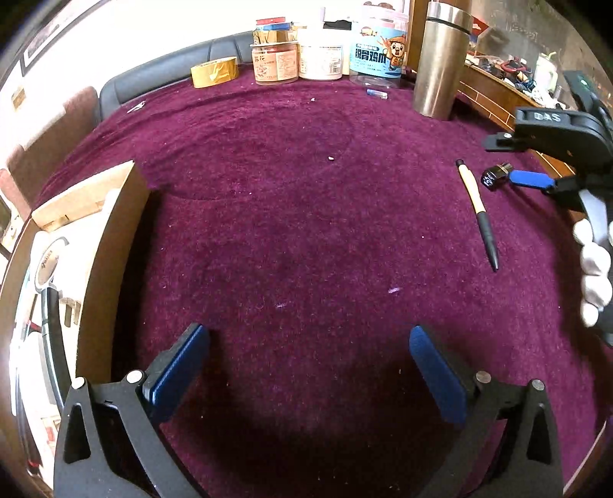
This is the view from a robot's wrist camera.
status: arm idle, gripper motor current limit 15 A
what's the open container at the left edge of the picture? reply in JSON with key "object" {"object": "cardboard box"}
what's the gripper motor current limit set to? 15 A
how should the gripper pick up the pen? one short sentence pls Close the fingers gently across the middle of its barrel, then lift straight up.
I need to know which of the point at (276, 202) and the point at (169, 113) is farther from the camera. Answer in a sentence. Checking the point at (276, 202) against the point at (169, 113), the farther from the camera turns out to be the point at (169, 113).
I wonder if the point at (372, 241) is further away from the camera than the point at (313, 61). no
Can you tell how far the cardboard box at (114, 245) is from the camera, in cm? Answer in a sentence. Relative to the camera, the cardboard box at (114, 245) sits at a depth of 11.5 cm.
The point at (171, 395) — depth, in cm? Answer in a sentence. The point at (171, 395) is at a depth of 6.6 cm.
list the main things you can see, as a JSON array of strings ["cardboard box", "pen", "metal flask", "roll of yellow tape", "plastic tubs", "purple cloth", "gripper fingers", "second robot gripper"]
